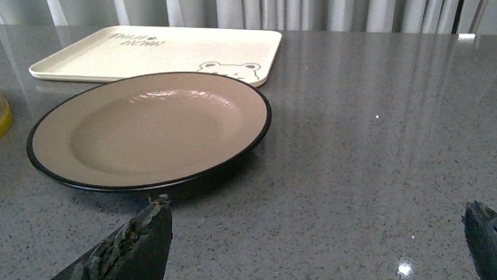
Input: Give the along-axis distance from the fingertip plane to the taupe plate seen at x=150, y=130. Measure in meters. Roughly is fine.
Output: Estimated 0.26 meters.
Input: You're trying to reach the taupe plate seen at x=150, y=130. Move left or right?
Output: Should be left.
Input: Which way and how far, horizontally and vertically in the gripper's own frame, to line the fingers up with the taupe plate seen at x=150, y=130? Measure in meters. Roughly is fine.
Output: It's 0.15 meters to the left and 0.13 meters down.
